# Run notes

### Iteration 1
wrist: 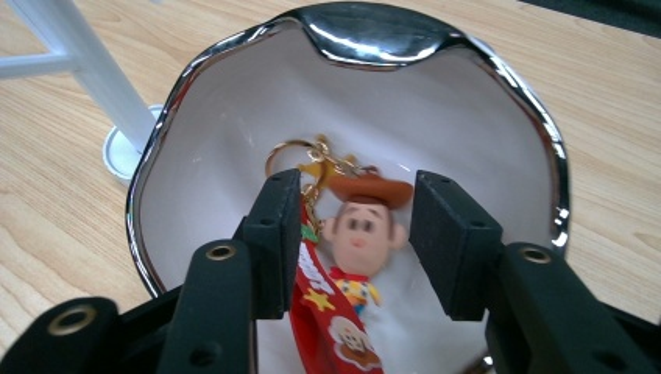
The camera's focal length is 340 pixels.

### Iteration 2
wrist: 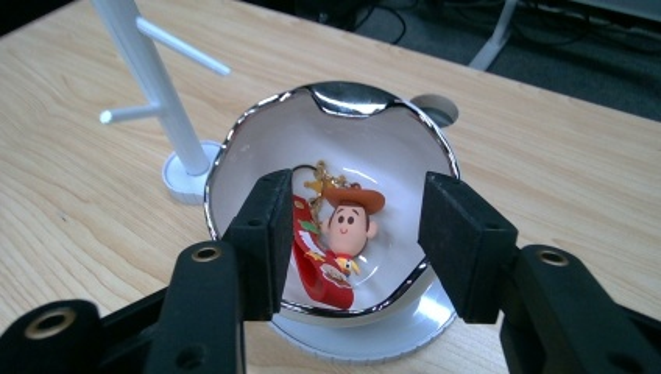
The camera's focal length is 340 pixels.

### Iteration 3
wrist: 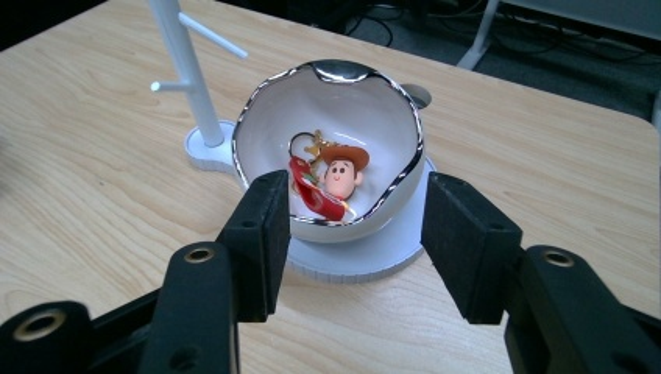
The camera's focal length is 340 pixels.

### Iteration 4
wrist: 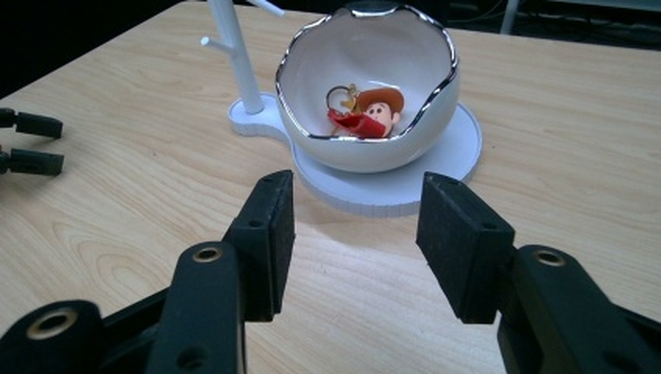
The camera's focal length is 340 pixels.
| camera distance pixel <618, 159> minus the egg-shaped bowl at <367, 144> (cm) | 5 |
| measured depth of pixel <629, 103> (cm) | 32 |
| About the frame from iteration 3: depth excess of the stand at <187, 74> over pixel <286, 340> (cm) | 4 |
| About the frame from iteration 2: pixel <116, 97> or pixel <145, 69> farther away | pixel <116, 97> |
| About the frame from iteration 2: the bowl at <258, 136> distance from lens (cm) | 20 |
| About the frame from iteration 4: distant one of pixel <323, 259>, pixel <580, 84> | pixel <580, 84> |
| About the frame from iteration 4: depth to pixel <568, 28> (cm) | 170 |
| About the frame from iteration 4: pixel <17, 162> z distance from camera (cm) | 32 |
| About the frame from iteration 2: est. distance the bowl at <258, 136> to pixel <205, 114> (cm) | 17 |
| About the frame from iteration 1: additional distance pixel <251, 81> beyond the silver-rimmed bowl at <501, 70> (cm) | 3 |
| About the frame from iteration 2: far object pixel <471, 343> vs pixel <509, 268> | pixel <471, 343> |
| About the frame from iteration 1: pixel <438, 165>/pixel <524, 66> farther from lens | pixel <524, 66> |
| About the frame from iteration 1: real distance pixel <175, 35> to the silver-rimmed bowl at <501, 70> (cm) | 27 |
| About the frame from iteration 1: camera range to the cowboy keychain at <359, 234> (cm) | 14 |
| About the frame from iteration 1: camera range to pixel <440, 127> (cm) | 14 |
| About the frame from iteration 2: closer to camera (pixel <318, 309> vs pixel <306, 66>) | pixel <318, 309> |
